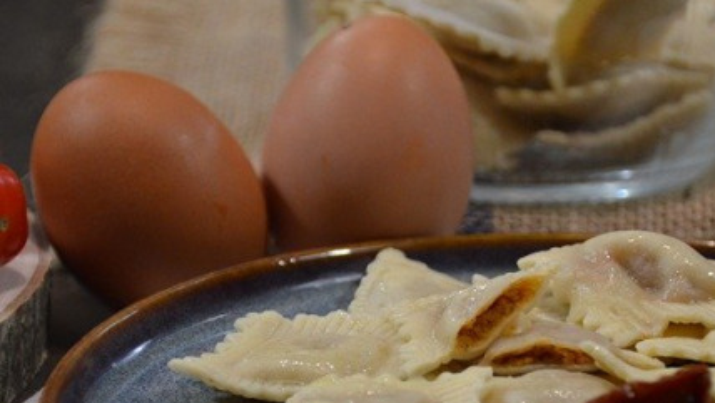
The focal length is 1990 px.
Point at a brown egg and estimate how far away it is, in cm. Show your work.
Location: (370, 139)
Edge pixels: (316, 244), (423, 30)
Size in pixels = √((423 - 316)² + (244 - 30)²) = 239 px
True size ≈ 5.1 cm
Distance = focal length × true size / size in pixels = 1990 × 5.1 / 239 = 42.5 cm
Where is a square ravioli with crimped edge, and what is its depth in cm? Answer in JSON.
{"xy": [654, 288], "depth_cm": 37.6}
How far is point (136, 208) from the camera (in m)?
0.401
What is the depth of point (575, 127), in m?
0.480
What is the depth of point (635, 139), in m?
0.488
